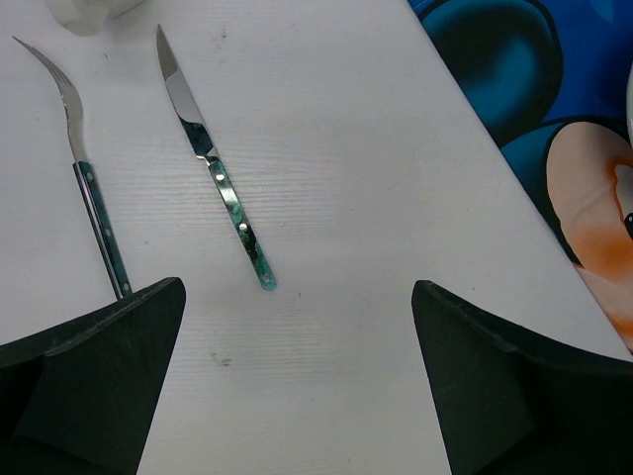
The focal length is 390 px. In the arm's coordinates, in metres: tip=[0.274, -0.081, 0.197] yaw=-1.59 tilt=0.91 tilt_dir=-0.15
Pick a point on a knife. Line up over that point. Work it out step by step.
Knife: pixel (181, 96)
Going straight down, the gripper lands at: (270, 267)
Offset right in the image: about -0.075 m
Offset up in the image: about 0.141 m
Image right, in the arm's axes = (cos(yaw), sin(yaw)) = (cos(-1.59), sin(-1.59)) = (-0.019, -1.000)
Image up, in the arm's axes = (-sin(yaw), cos(yaw)) = (1.000, -0.019)
Move = offset right * image right + offset up * image up = -0.075 * (-0.019, -1.000) + 0.141 * (1.000, -0.019) = (0.142, 0.072) m
Goal = tip + move = (0.274, -0.081) + (0.142, 0.072) = (0.416, -0.009) m
Length of the move = sqrt(0.142^2 + 0.072^2) = 0.159 m
Lined up before the move (within 0.02 m)? 0.159 >= 0.02, so no
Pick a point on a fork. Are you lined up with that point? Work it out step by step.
Fork: pixel (86, 178)
Going straight down, the gripper lands at: (270, 267)
Offset right in the image: about -0.143 m
Offset up in the image: about 0.069 m
Image right, in the arm's axes = (cos(yaw), sin(yaw)) = (cos(-1.59), sin(-1.59)) = (-0.019, -1.000)
Image up, in the arm's axes = (-sin(yaw), cos(yaw)) = (1.000, -0.019)
Move = offset right * image right + offset up * image up = -0.143 * (-0.019, -1.000) + 0.069 * (1.000, -0.019) = (0.072, 0.142) m
Goal = tip + move = (0.274, -0.081) + (0.072, 0.142) = (0.346, 0.061) m
Length of the move = sqrt(0.072^2 + 0.142^2) = 0.159 m
Lined up (within 0.02 m)? 0.159 >= 0.02, so no
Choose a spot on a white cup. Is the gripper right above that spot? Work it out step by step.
White cup: pixel (73, 15)
Going straight down, the gripper lands at: (270, 267)
Offset right in the image: about -0.123 m
Offset up in the image: about 0.154 m
Image right, in the arm's axes = (cos(yaw), sin(yaw)) = (cos(-1.59), sin(-1.59)) = (-0.019, -1.000)
Image up, in the arm's axes = (-sin(yaw), cos(yaw)) = (1.000, -0.019)
Move = offset right * image right + offset up * image up = -0.123 * (-0.019, -1.000) + 0.154 * (1.000, -0.019) = (0.156, 0.120) m
Goal = tip + move = (0.274, -0.081) + (0.156, 0.120) = (0.430, 0.039) m
Length of the move = sqrt(0.156^2 + 0.120^2) = 0.197 m
Lined up (within 0.02 m)? 0.197 >= 0.02, so no
